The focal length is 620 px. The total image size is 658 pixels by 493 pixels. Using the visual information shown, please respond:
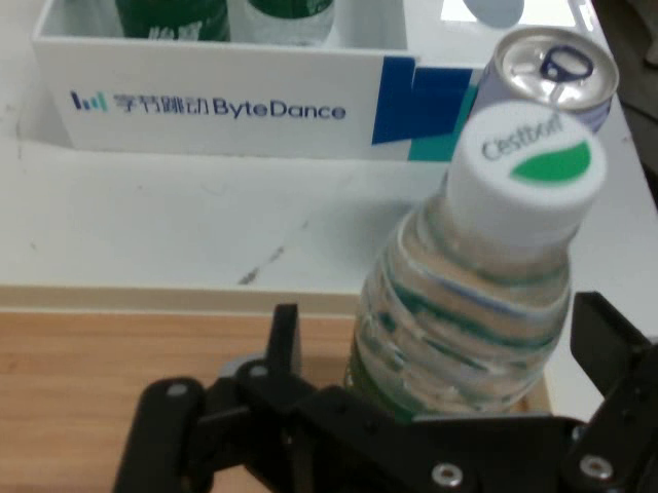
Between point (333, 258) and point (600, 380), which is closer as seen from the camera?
point (600, 380)

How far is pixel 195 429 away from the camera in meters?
0.121

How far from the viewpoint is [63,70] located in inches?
12.85

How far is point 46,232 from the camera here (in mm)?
343

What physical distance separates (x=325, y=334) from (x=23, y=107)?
247mm

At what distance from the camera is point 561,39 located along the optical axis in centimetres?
25.2

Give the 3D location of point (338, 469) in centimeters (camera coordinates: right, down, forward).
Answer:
(0.2, 3.9, 10.9)

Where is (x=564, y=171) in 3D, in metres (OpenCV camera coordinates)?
(0.054, -0.017, 0.145)

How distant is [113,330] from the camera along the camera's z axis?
11.75 inches

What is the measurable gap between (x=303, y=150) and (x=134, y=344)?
0.153m

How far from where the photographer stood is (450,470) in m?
0.096

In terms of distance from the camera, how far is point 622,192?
388 millimetres

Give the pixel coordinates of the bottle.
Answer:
[468,308]

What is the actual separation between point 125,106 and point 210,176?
0.060 meters

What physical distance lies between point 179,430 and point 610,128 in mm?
387

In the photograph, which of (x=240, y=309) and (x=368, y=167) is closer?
(x=240, y=309)

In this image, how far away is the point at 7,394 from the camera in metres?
0.278

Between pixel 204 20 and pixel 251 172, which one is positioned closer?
pixel 204 20
